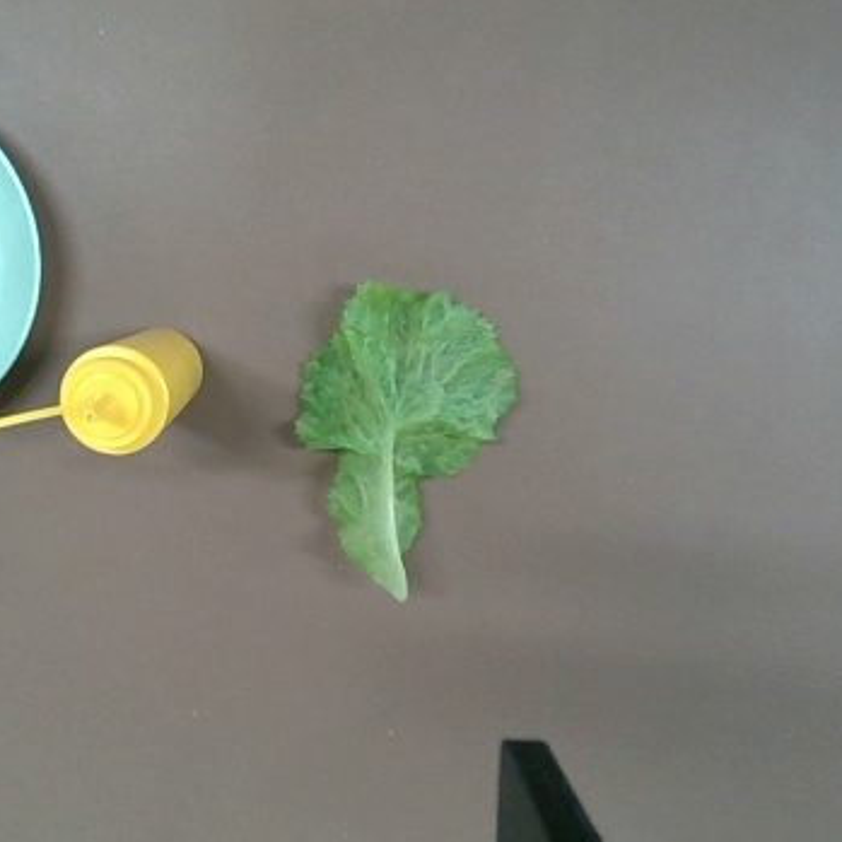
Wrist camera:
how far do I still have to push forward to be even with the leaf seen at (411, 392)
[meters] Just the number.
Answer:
0.36
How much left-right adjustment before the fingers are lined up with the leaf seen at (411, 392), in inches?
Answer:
3 to the right
